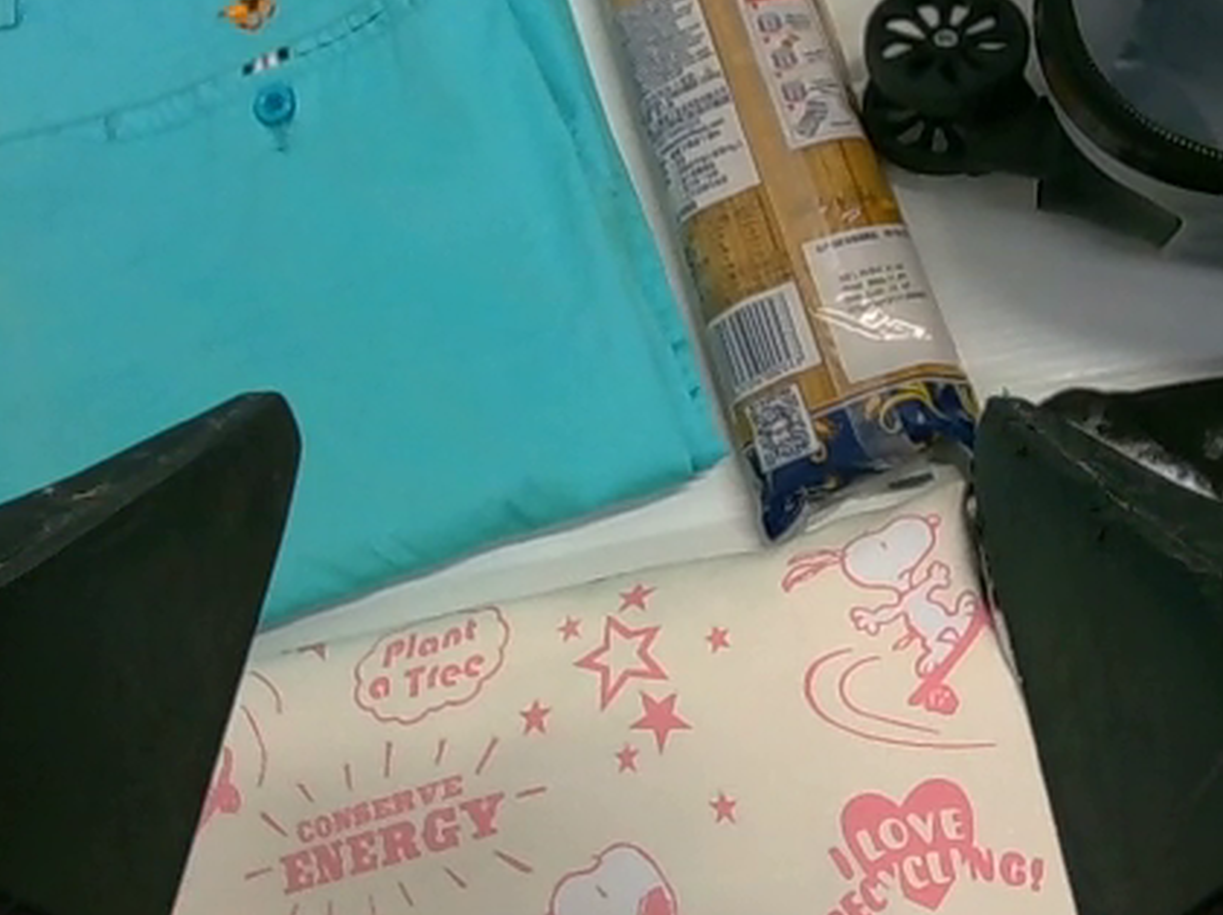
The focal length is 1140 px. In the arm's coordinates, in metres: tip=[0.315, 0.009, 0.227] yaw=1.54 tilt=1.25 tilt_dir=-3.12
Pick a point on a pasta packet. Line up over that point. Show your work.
Pasta packet: pixel (750, 164)
Going straight down, the gripper lands at: (759, 578)
Offset right in the picture ≈ 0.000 m
Offset up in the picture ≈ 0.135 m
Picture right, in the arm's axes = (cos(yaw), sin(yaw)) = (cos(1.54), sin(1.54)) = (0.031, 1.000)
Picture up, in the arm's axes = (-sin(yaw), cos(yaw)) = (-1.000, 0.031)
Move = offset right × picture right + offset up × picture up = 0.000 × (0.031, 1.000) + 0.135 × (-1.000, 0.031) = (-0.135, 0.004) m
Target = tip + move = (0.315, 0.009) + (-0.135, 0.004) = (0.180, 0.013) m
Distance to move = √((-0.135)² + 0.004²) = 0.135 m
Already lined up (within 0.02 m)? 0.135 ≥ 0.02, so no
